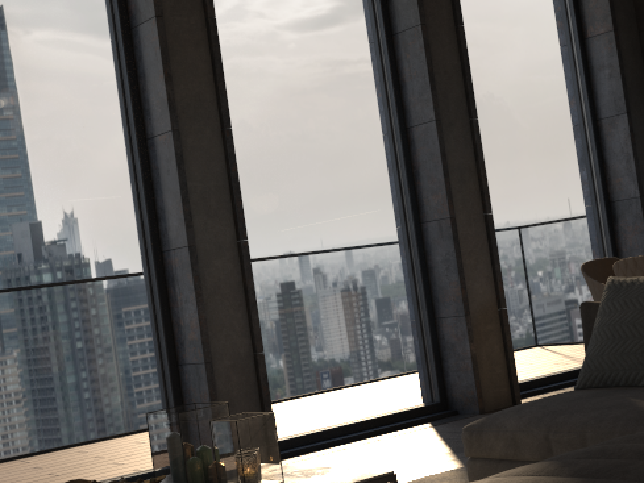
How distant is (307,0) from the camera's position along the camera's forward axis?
7.01 metres

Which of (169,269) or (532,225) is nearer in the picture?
(169,269)

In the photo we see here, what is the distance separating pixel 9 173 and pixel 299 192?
1.81 meters

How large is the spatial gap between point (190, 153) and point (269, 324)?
3.71ft

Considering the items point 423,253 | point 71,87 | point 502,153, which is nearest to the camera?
point 71,87

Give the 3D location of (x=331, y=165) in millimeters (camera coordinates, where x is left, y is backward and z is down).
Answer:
(-52, -6969, -456)

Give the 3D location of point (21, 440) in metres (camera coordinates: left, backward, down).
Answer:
(1.45, -5.51, 0.96)

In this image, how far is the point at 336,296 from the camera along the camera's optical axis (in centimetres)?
687

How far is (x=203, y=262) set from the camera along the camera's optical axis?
5.98 metres

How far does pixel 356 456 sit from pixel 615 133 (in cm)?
357

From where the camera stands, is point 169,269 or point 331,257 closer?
point 169,269

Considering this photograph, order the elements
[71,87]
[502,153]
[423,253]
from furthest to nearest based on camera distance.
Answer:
[502,153] → [423,253] → [71,87]

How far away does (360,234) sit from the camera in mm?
7051

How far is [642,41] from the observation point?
862 centimetres

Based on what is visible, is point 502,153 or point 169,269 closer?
point 169,269

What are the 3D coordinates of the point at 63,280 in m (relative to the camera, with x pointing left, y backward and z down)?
(1.29, -5.76, 0.20)

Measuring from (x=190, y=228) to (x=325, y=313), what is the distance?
4.03 feet

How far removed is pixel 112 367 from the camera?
587 centimetres

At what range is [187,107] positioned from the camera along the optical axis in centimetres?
604

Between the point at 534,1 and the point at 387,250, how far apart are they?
7.78 feet

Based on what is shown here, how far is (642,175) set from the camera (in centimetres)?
845

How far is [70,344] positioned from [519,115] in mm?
3785

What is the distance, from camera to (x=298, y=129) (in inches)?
269
